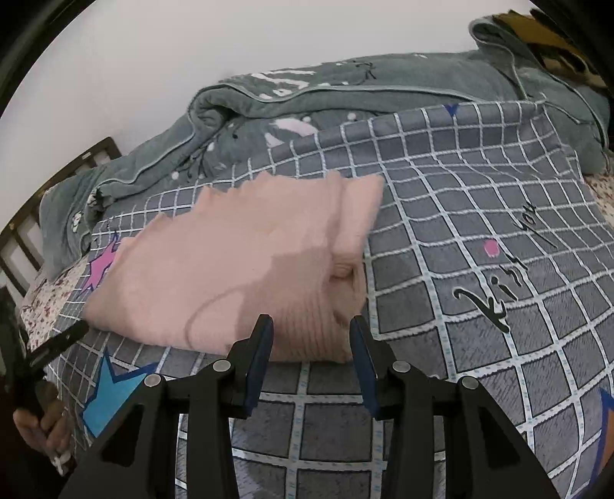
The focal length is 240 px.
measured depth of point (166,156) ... 41.7 centimetres.
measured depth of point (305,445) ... 9.7 centimetres.
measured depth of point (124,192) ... 43.3 centimetres.
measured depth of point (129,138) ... 77.5 centimetres.
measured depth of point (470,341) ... 10.7 centimetres.
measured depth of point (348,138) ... 31.8 centimetres.
